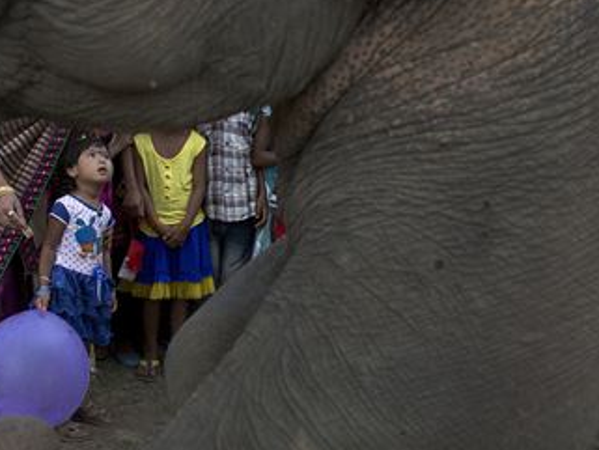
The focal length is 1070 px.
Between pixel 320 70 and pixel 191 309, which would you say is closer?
pixel 320 70

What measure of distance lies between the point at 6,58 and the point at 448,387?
68cm

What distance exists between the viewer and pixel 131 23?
128 centimetres

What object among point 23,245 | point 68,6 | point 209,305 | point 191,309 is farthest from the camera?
point 191,309

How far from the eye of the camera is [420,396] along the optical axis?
4.26 ft

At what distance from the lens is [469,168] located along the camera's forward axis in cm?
129

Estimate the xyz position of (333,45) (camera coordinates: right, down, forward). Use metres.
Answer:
(0.04, -0.23, 1.40)

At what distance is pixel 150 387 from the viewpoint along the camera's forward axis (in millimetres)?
4585

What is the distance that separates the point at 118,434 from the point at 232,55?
9.31 feet

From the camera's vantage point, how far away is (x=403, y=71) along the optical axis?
1.34 m

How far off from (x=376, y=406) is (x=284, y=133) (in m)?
0.46

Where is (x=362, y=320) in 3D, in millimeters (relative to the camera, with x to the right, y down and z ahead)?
(76, 114, 1293)

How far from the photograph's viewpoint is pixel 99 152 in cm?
420

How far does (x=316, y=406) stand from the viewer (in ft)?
4.25

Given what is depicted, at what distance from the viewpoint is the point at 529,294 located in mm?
1303

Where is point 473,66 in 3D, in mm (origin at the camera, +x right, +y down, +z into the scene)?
(206, -189, 1287)

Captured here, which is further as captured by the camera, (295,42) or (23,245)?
(23,245)

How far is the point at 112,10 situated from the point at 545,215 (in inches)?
22.5

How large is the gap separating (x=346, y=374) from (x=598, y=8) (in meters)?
0.52

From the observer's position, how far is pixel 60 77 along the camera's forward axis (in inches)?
53.3

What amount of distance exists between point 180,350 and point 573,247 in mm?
1254

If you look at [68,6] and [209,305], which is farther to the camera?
[209,305]

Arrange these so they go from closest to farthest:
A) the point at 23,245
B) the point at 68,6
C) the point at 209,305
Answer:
the point at 68,6, the point at 209,305, the point at 23,245
